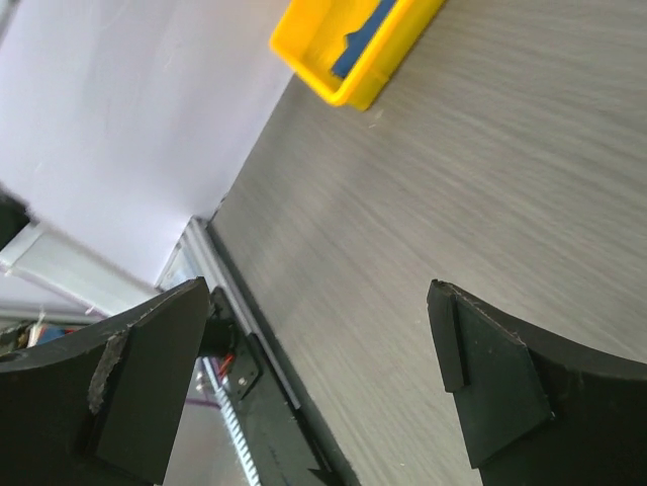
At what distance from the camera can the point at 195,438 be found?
2.171 feet

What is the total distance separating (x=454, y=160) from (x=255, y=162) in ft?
1.297

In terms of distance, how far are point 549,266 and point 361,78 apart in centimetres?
30.9

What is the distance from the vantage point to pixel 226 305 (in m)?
0.663

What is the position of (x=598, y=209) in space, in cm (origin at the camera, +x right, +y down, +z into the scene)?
(22.7, -2.8, 32.4)

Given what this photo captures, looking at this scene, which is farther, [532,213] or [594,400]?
[532,213]

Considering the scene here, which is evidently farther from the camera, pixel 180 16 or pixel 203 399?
pixel 203 399

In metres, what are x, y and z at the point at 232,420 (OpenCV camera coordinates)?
(-0.142, 0.271, 0.599)

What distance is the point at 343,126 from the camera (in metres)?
0.570

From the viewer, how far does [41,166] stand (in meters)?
0.634

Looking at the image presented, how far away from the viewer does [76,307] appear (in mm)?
803

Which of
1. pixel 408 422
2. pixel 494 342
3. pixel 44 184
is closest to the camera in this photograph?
pixel 494 342

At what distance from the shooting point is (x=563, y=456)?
70 millimetres

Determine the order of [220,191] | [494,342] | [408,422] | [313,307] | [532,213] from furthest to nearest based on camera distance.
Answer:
[220,191] > [313,307] > [408,422] > [532,213] > [494,342]

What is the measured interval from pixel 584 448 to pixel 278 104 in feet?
2.332

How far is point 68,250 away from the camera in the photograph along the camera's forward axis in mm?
440

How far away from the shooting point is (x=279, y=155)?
66.6cm

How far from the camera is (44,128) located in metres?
0.606

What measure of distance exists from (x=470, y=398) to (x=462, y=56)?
0.443 m

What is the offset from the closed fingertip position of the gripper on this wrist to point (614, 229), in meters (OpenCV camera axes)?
(0.235, -0.029, 0.165)

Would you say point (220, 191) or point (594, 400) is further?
point (220, 191)

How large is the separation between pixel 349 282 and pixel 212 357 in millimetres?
269

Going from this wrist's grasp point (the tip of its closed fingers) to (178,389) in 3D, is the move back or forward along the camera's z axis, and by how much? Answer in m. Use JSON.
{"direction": "back", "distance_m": 0.026}

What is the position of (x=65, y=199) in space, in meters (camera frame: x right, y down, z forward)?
(-0.452, -0.074, 0.682)

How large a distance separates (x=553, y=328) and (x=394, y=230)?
196 mm

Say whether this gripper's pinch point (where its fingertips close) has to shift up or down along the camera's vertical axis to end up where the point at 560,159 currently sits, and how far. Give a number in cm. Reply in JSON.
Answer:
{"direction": "up", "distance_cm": 9.3}

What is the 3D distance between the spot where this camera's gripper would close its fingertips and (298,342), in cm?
41.0
